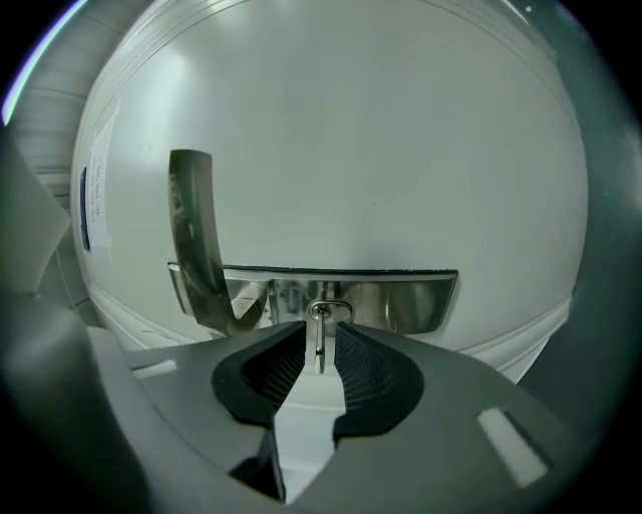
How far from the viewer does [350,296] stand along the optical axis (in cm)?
12.4

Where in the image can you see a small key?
(318, 347)

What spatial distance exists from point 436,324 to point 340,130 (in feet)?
0.647

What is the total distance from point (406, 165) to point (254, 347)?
0.138 m

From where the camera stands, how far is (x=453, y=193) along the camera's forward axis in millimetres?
89

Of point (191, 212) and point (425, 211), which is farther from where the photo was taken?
point (425, 211)

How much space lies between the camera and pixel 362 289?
0.125 meters

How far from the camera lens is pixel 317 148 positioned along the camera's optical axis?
85 mm

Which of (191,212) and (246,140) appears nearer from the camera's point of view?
(191,212)

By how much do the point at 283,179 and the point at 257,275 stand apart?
7.7 centimetres

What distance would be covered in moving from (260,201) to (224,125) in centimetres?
6.5

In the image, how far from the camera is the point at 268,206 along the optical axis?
0.101 meters

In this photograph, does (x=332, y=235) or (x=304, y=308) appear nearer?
(x=332, y=235)

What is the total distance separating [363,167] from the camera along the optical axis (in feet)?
0.289

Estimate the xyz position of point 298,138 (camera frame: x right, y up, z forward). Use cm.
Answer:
(-1.4, 7.4, 8.3)

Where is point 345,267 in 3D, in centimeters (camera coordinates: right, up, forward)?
(2.0, -1.2, 11.9)

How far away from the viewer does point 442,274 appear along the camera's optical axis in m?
0.113

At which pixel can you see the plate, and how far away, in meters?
[402, 300], 0.122 meters

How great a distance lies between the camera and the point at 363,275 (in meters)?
0.125
